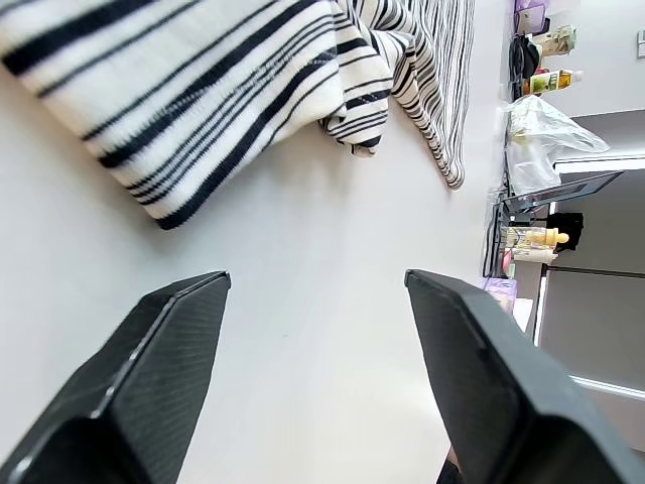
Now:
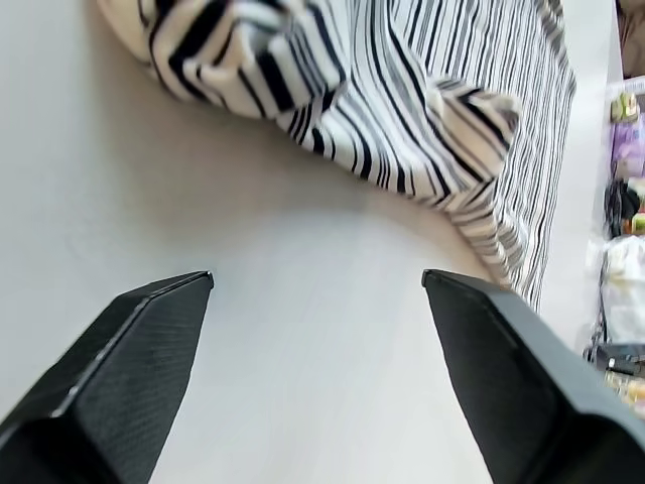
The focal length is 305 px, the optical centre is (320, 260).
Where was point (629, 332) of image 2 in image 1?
[528, 185]
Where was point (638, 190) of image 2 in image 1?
[536, 45]
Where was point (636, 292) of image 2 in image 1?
[534, 148]
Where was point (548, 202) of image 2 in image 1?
[464, 37]
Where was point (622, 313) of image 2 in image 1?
[522, 168]
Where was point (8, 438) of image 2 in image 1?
on the gripper
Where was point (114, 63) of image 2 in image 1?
out of view
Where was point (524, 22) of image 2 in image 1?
out of view
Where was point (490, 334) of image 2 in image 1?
on the gripper
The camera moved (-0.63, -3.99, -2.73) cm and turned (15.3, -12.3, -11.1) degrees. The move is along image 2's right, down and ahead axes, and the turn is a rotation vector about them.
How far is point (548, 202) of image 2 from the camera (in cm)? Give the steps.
Match in image 1: (464, 37)
Lens distortion: small
Without the rotation = (464, 37) rotated by (-15.3, 12.3, 11.1) degrees = (561, 158)
Parallax in y = 158 − 202 = -44 px
Pixels from centre = 158 − 260 = -102 px
Depth = (focal length × move down − pixels from centre × move ahead) ÷ parallax = (305 × (-3.99) − (-102) × (-2.73)) ÷ (-44) = (-1216.95 − 278.46) ÷ (-44) = -1495.41 ÷ (-44) = 34.0 cm
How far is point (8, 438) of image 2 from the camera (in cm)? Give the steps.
Match in image 1: it moves with the camera, so can't triangulate
Depth by eye ≈ 4.3 cm
